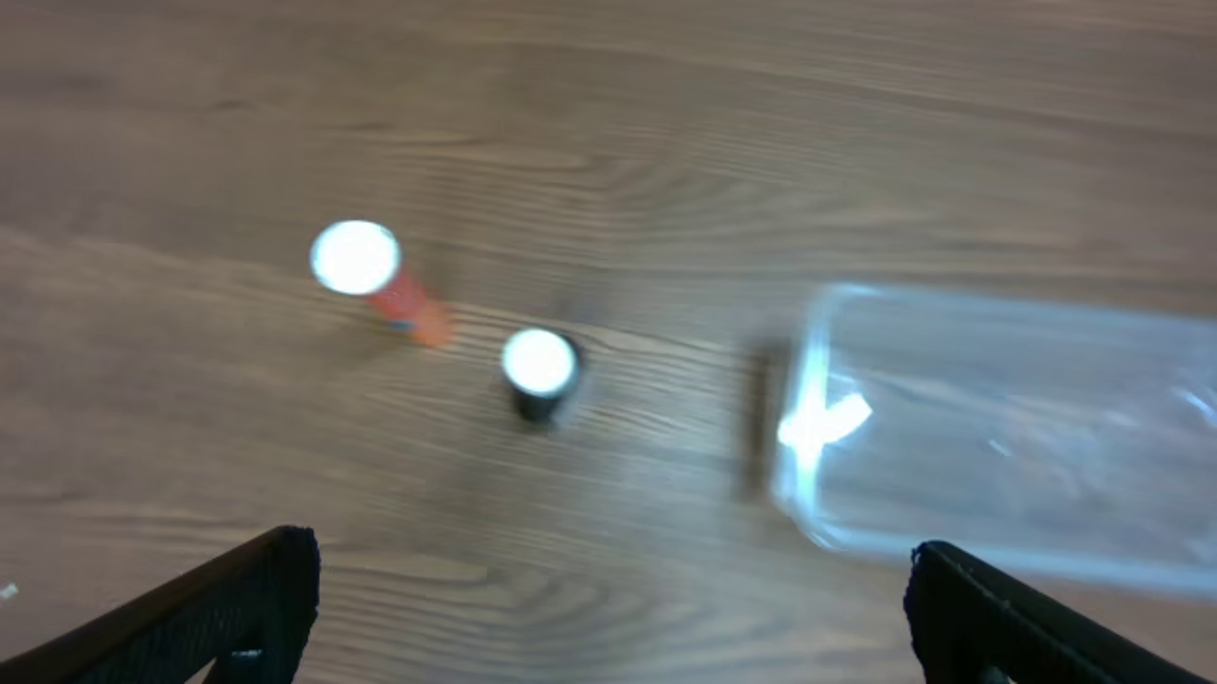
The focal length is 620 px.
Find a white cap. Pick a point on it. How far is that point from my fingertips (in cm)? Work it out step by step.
Where the fingertips would meet: pixel (605, 562), depth: about 9.5 cm
White cap: pixel (356, 253), depth: about 27.8 cm
Forward = object depth - fingertip depth = 27.8 - 9.5 = 18.3 cm
Right of the fingertips: about -11.4 cm
Down from the fingertips: about -7.4 cm
Total distance = sqrt(forward^2 + right^2 + down^2) = sqrt(18.3^2 + (-11.4)^2 + (-7.4)^2) = 22.8 cm
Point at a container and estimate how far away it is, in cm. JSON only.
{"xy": [999, 426], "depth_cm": 39.7}
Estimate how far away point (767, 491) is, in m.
0.387
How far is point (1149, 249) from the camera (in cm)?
42.4
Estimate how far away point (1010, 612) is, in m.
0.072
